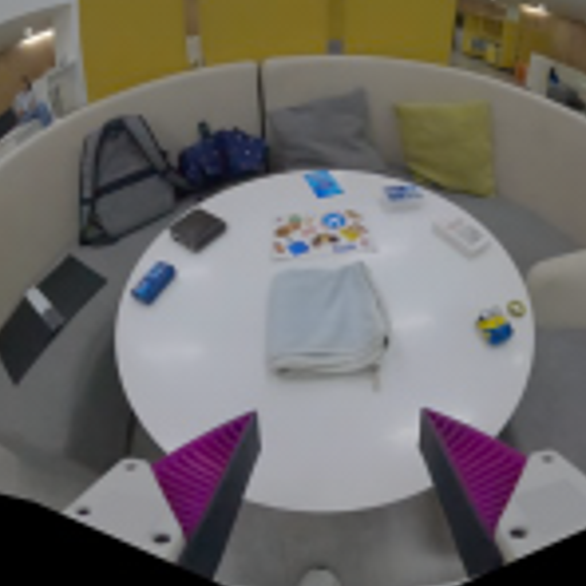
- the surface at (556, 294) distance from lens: 0.71 m.
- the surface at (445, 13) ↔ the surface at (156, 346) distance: 1.80 m.
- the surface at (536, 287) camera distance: 0.71 m.
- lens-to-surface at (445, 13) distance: 1.12 m.
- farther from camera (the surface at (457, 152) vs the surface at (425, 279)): The surface at (457, 152).
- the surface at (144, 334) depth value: 0.60 m.
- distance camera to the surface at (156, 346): 0.58 m.
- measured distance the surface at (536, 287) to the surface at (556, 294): 0.07 m.
